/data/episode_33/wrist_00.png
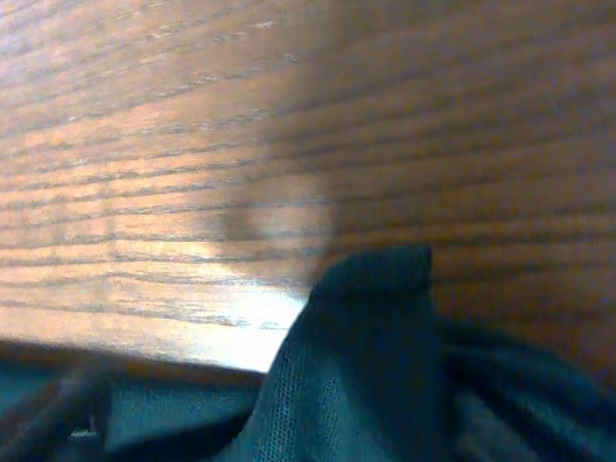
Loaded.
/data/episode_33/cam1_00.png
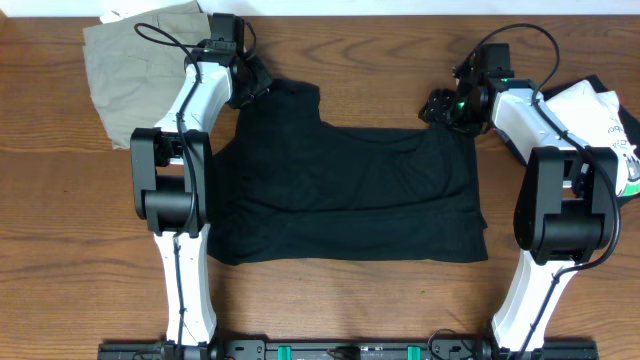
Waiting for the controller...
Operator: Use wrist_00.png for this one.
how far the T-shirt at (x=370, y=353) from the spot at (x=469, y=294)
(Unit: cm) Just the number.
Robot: 2.9
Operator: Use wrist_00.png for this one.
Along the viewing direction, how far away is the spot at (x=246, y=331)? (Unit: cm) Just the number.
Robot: 12.4
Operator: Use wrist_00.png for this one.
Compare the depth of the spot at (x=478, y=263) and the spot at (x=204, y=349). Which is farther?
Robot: spot at (x=204, y=349)
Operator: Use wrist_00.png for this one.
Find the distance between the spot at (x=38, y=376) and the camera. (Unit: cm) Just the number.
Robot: 15.1
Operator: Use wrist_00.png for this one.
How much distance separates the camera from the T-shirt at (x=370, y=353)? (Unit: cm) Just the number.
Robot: 9.1
